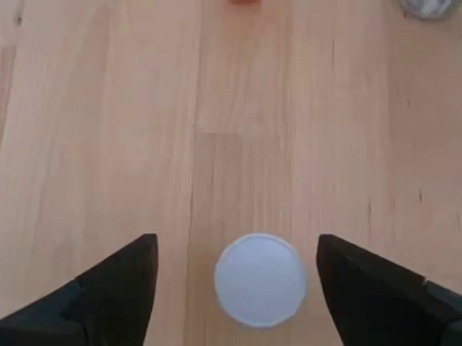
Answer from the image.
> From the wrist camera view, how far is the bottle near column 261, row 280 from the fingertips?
0.5 inches
